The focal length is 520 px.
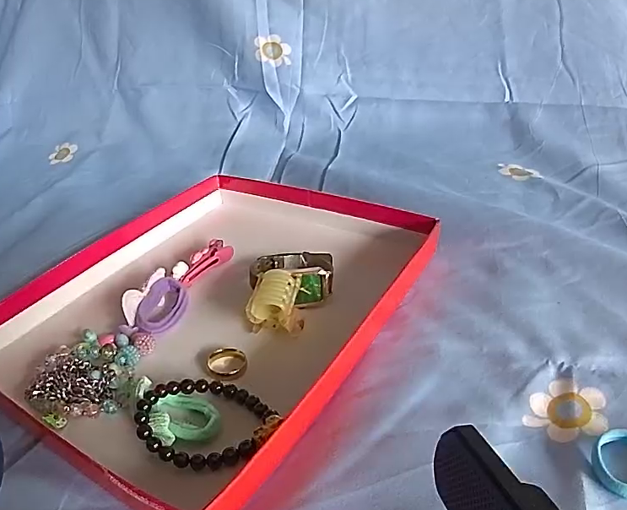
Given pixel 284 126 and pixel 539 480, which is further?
pixel 284 126

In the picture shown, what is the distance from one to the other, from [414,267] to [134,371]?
0.615 ft

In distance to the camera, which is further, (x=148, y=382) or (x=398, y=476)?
(x=148, y=382)

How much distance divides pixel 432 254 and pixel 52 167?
0.520 meters

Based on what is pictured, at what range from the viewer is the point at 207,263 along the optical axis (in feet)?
1.212

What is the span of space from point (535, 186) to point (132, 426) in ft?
1.311

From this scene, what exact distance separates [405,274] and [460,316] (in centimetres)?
4.4

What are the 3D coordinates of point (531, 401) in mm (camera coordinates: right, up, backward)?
(116, -73, -247)

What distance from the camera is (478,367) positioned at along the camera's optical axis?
0.272 meters

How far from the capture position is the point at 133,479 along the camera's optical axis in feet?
0.690

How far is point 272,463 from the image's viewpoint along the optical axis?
0.210 meters

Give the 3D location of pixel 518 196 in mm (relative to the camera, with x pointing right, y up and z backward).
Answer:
(186, 53, -442)

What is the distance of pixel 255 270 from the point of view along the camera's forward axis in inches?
14.04

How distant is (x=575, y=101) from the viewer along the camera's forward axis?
523 mm

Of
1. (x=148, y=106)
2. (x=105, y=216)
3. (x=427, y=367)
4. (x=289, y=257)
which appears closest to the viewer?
(x=427, y=367)

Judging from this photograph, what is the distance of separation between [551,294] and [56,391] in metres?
0.312

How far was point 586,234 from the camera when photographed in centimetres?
37.7

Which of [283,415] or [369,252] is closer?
[283,415]

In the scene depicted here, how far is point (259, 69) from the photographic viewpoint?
1.975ft

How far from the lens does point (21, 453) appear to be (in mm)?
220

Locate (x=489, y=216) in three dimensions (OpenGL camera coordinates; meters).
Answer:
(0.138, 0.030, -0.391)

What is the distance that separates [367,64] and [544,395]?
1.520 ft

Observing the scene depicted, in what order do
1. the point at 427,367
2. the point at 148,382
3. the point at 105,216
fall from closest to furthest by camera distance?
the point at 148,382 → the point at 427,367 → the point at 105,216
